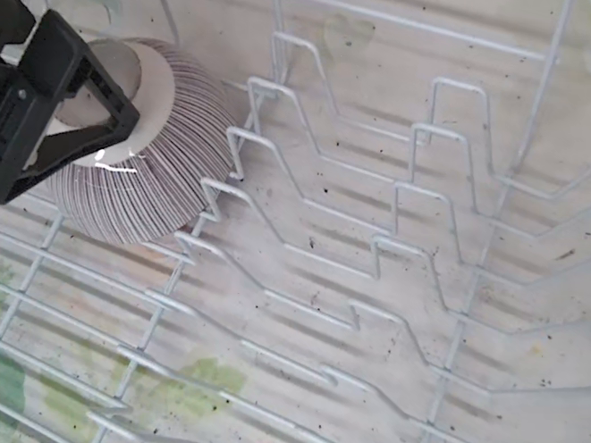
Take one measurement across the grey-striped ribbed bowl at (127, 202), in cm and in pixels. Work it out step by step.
Physical span ~ 10.1 cm
Opposite edges: (102, 241), (200, 65)
Span in the image = sqrt((200 - 102)**2 + (241 - 65)**2) = 201 px
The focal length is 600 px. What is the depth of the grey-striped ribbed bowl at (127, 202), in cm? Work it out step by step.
Distance = focal length * physical span / span in the image = 600 * 10.1 / 201 = 30.1 cm
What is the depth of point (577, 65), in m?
0.347
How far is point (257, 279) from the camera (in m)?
0.336
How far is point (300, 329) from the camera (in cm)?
32.2
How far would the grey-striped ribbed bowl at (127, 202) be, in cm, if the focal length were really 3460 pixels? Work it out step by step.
Distance = focal length * physical span / span in the image = 3460 * 10.1 / 201 = 173.9 cm
